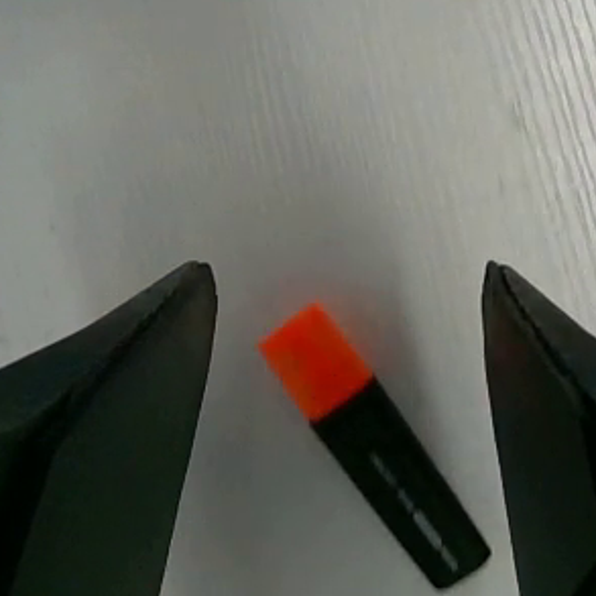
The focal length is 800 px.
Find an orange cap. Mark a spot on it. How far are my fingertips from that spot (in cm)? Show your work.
Where the fingertips would meet: at (347, 281), depth ≈ 14.9 cm
Orange cap: at (310, 352), depth ≈ 26.6 cm
Ahead = object depth - fingertip depth = 26.6 - 14.9 = 11.7 cm
Right of the fingertips ≈ -1.7 cm
Down from the fingertips ≈ 3.7 cm
Total distance = sqrt(ahead^2 + right^2 + down^2) = sqrt(11.7^2 + (-1.7)^2 + 3.7^2) = 12.4 cm
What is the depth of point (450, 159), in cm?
27.3
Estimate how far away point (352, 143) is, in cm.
27.7
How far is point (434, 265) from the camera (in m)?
0.28
